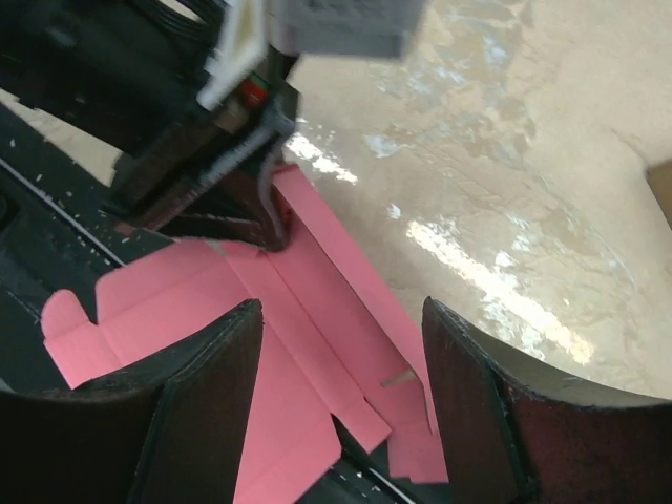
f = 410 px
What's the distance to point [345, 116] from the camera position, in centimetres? It's 29.0cm away.
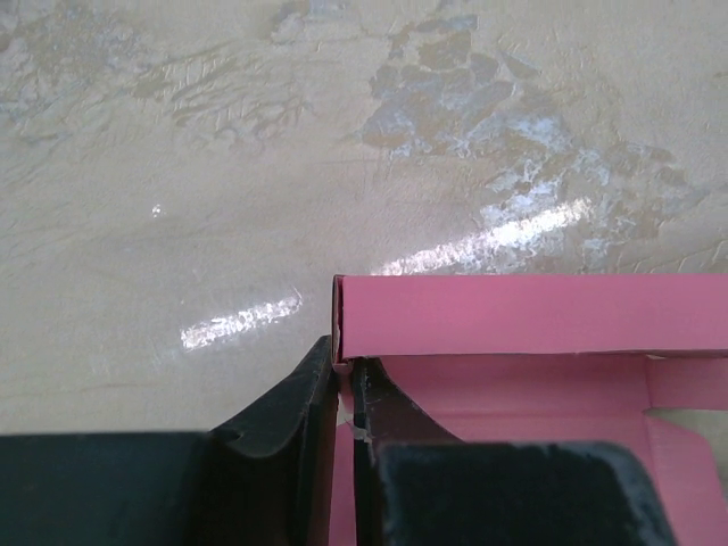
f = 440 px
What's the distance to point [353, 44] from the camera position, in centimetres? It's 23.6cm away.
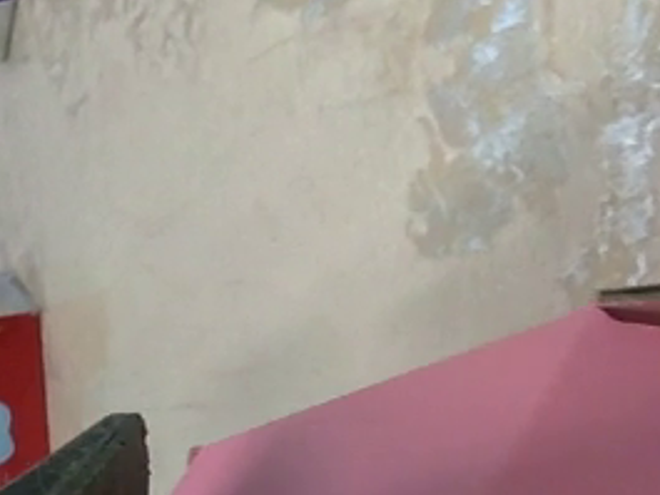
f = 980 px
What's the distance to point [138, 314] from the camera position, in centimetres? It's 41.6cm away.
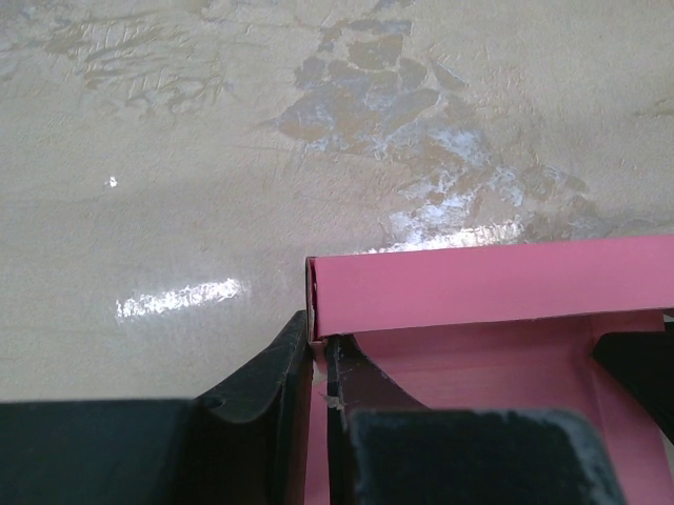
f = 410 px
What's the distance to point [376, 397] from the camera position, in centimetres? It's 7.7cm away.
